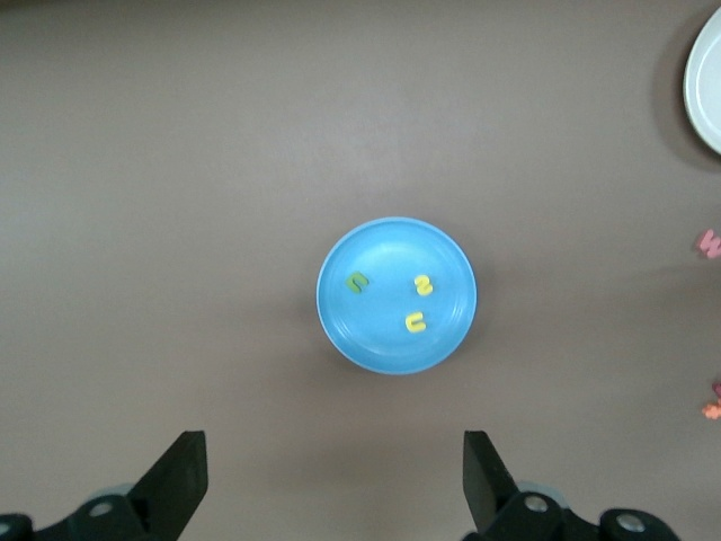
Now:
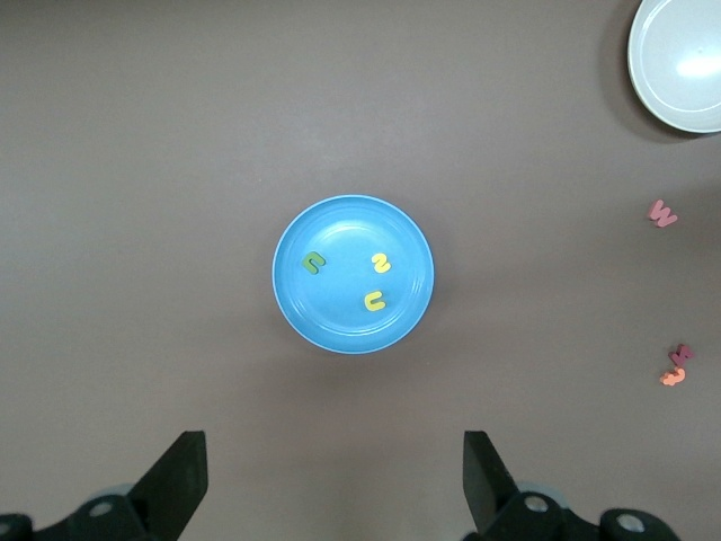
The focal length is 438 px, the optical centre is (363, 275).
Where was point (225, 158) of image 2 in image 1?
[274, 177]
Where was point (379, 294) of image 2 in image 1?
[420, 316]
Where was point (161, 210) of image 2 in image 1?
[209, 226]
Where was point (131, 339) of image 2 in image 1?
[175, 350]
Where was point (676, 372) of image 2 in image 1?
[718, 404]
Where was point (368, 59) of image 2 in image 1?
[419, 83]
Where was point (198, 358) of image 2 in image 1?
[240, 371]
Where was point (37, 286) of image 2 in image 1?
[89, 296]
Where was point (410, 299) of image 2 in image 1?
[451, 322]
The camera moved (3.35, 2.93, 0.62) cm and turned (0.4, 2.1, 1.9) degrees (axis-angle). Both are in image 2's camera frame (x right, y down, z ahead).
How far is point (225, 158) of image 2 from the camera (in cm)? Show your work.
Same point in image 1: (274, 177)
Lens distortion: small
Without the rotation = (274, 177) rotated by (-0.4, -2.1, -1.9) degrees = (254, 183)
Disparity in x = 254 - 225 = 29 px
Pixels from centre = 254 - 363 = -109 px
Depth = (focal length × move right - pixels from centre × move ahead) / disparity = (438 × 3.35 - (-109) × 0.62) / 29 = (1467.3 - (-67.58)) / 29 = 1534.88 / 29 = 52.9 cm
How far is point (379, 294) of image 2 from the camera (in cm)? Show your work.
Same point in image 1: (420, 316)
Lens distortion: small
Without the rotation = (420, 316) rotated by (-0.4, -2.1, -1.9) degrees = (405, 317)
Disparity in x = 405 - 379 = 26 px
Pixels from centre = 405 - 363 = 42 px
Depth = (focal length × move right - pixels from centre × move ahead) / disparity = (438 × 3.35 - 42 × 0.62) / 26 = (1467.3 - 26.04) / 26 = 1441.26 / 26 = 55.4 cm
